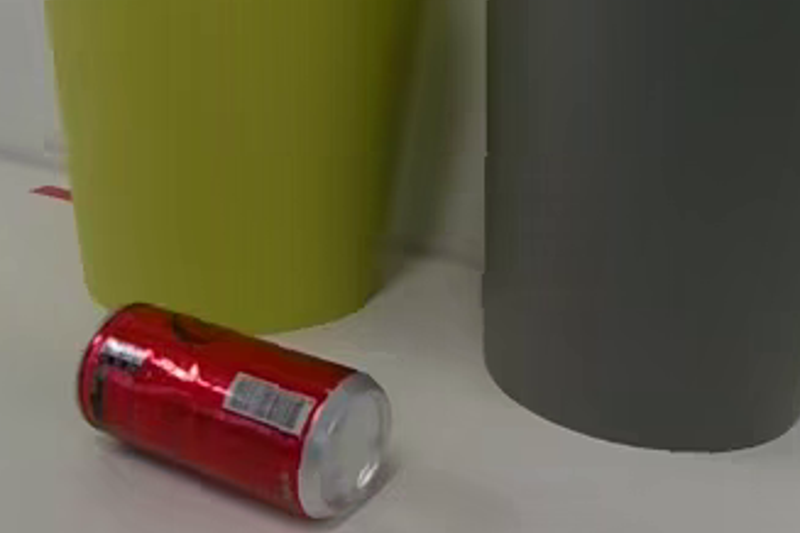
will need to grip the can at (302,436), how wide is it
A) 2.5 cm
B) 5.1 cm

B) 5.1 cm

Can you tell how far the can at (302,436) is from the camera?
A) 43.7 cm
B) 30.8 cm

B) 30.8 cm

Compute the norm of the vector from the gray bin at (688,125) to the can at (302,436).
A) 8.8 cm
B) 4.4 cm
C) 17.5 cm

C) 17.5 cm

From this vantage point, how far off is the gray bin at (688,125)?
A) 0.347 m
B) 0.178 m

A) 0.347 m

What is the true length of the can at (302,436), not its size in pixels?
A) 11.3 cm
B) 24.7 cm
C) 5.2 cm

A) 11.3 cm

